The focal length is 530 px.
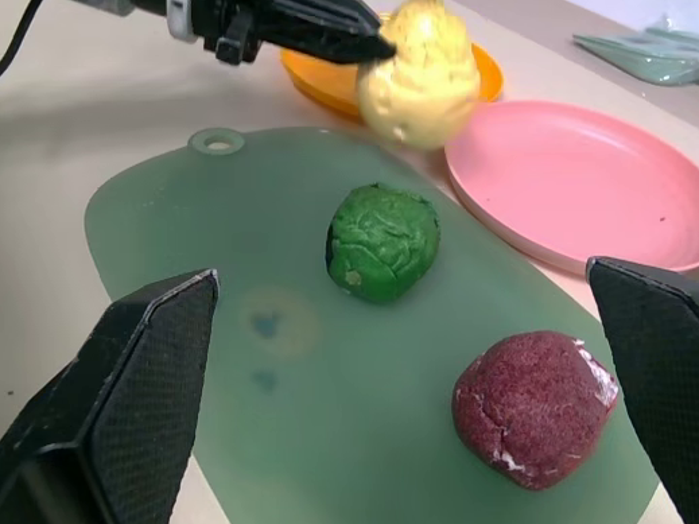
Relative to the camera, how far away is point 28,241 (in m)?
0.282

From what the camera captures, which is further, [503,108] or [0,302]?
[503,108]

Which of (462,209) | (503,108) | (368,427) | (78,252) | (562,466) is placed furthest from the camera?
(503,108)

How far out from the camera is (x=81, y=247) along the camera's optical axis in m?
0.284

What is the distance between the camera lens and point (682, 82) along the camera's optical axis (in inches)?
22.16

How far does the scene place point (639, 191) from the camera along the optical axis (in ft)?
1.248

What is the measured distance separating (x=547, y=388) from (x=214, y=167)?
0.245m

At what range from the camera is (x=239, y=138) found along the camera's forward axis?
37.2 cm

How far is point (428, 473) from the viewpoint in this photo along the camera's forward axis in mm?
217

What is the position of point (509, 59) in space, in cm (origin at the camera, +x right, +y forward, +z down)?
(16.8, 54.4, -21.1)

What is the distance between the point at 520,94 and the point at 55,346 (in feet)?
1.394

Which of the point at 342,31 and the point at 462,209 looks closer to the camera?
the point at 342,31

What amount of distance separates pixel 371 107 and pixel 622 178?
0.208m

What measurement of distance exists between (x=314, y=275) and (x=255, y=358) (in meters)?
0.061

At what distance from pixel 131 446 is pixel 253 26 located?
0.261 m

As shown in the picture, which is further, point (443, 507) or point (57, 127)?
point (57, 127)

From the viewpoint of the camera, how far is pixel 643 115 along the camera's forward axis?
486 mm

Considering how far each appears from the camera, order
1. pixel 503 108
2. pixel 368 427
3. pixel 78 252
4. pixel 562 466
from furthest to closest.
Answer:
pixel 503 108, pixel 78 252, pixel 368 427, pixel 562 466

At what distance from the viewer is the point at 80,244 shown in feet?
0.932

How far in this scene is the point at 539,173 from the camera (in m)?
0.385

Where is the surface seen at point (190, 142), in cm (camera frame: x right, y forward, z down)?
(-10.8, 36.2, -8.2)

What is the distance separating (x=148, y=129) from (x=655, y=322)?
0.360 m

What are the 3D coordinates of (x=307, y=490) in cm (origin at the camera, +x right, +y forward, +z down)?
(-1.6, 20.6, 8.9)
